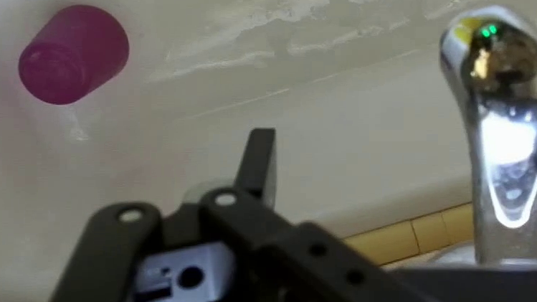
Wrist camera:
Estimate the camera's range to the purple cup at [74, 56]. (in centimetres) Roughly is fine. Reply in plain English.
In this image, the depth of the purple cup at [74, 56] is roughly 43 centimetres.
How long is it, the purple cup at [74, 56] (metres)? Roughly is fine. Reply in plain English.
From one end to the other, the purple cup at [74, 56] is roughly 0.10 metres.
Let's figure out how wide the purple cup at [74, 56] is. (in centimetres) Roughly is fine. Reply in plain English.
Side to side, the width of the purple cup at [74, 56] is about 7 centimetres.
